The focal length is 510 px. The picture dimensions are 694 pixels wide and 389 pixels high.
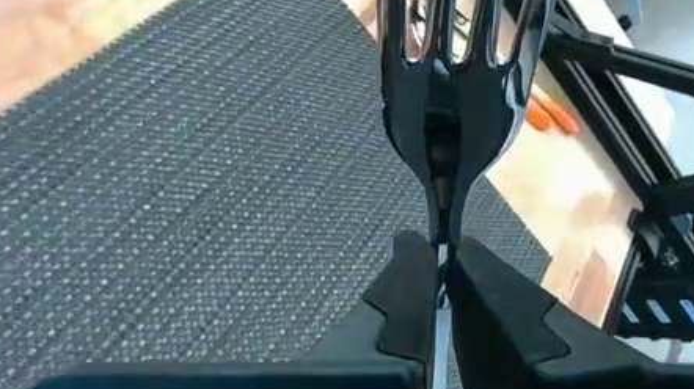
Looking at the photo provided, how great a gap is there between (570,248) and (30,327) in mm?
432

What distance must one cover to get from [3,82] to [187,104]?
9.0 centimetres

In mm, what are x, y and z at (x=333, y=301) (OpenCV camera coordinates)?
(-8, 71, 342)

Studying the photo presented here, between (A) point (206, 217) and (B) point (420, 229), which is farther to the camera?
(B) point (420, 229)

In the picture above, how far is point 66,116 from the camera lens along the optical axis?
0.281 m

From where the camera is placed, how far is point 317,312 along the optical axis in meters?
0.334

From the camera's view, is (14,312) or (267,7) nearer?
(14,312)

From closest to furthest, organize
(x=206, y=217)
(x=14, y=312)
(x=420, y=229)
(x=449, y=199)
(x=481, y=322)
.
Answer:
(x=481, y=322) → (x=449, y=199) → (x=14, y=312) → (x=206, y=217) → (x=420, y=229)

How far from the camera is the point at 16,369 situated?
0.253 meters

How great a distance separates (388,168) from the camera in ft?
1.261

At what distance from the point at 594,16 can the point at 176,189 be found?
0.522 m

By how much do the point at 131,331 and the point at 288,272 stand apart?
3.68 inches

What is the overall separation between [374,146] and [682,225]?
420 millimetres

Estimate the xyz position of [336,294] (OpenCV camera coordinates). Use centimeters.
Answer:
(-0.6, 6.6, 34.4)

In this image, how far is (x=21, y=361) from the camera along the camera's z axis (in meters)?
0.255

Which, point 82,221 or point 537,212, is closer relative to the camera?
point 82,221

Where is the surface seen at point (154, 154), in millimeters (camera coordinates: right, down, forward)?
(-109, -23, 300)

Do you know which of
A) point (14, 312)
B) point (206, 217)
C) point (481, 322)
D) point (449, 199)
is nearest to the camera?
point (481, 322)

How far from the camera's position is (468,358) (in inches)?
3.26

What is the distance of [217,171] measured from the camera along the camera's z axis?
1.040 feet

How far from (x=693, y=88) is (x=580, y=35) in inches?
4.56

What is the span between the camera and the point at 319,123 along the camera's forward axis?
1.181 feet

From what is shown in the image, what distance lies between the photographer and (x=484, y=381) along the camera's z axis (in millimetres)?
74
